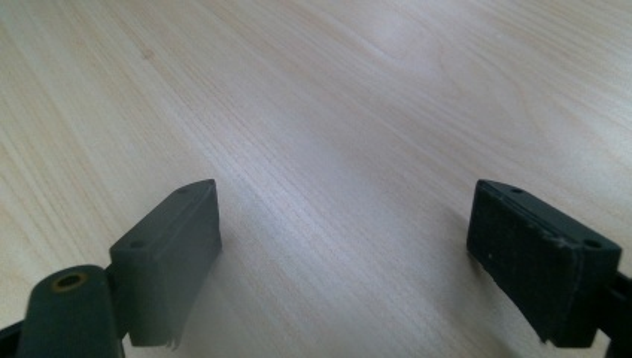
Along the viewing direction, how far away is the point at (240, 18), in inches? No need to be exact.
6 in
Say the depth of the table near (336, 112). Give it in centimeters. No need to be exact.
13 cm
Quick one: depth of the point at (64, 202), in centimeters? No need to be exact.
11 cm
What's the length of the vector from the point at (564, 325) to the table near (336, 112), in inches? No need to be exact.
4 in
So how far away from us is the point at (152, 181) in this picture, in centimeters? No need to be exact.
12 cm
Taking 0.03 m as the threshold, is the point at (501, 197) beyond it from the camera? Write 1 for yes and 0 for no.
1
